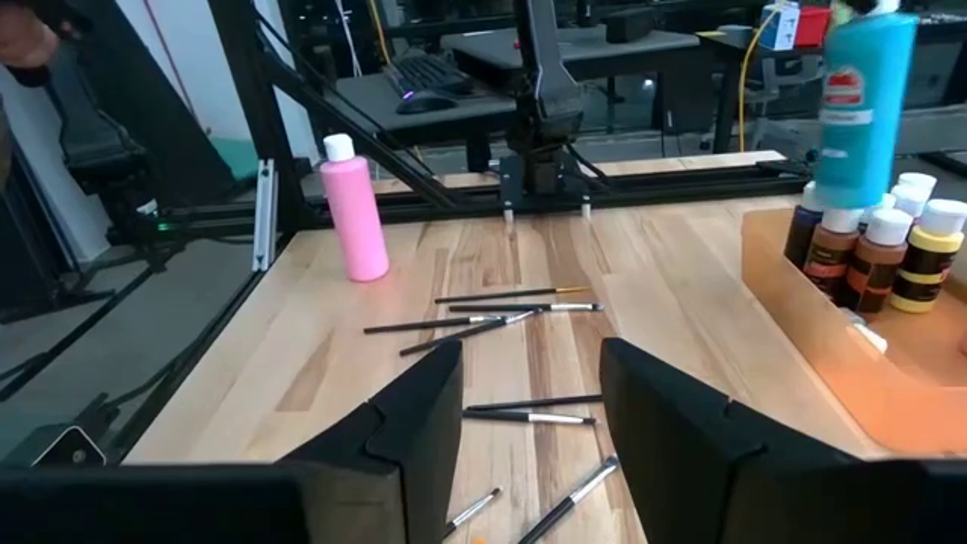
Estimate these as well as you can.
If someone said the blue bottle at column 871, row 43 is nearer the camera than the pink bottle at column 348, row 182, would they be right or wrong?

right

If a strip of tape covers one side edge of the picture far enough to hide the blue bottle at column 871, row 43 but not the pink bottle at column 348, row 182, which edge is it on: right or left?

right

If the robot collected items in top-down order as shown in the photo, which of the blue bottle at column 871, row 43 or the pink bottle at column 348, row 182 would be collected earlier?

the blue bottle

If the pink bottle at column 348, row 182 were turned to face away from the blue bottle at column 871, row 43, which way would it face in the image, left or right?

left

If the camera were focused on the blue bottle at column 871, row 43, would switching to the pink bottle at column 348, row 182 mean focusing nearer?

no

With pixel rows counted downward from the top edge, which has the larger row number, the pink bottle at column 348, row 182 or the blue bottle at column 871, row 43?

the pink bottle

